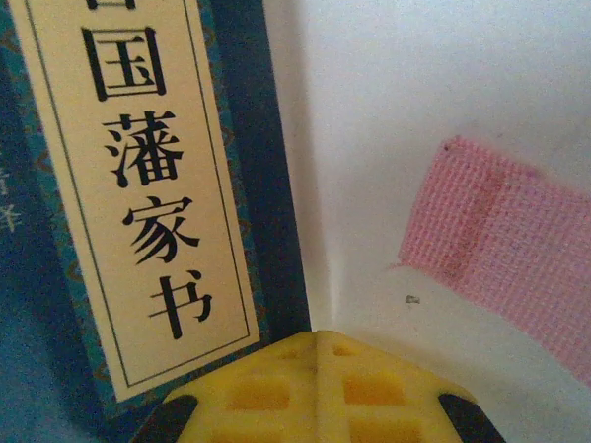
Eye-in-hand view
- to reach the pink strap near [523, 256] do the jaws go right? Reply YES or NO.
- YES
- Estimate the distance from the camera to the pink strap near [523, 256].
- About 66 mm
- Teleop check: in the wrist view, should I jog up or down to line up with the pink strap near [523, 256], and how far?
- Up: 36 mm
